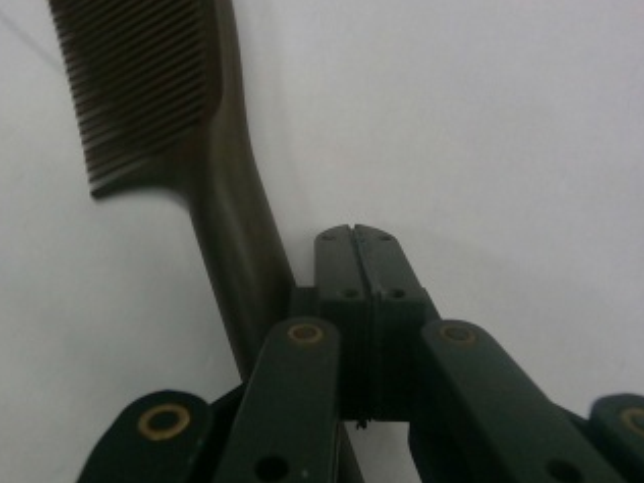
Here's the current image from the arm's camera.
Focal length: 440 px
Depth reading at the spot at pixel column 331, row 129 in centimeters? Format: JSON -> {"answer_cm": 11.7}
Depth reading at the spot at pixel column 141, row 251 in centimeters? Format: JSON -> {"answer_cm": 11.5}
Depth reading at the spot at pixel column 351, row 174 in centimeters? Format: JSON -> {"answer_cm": 11.6}
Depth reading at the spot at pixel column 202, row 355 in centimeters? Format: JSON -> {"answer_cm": 11.1}
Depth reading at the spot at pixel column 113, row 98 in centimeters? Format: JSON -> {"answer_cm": 9.8}
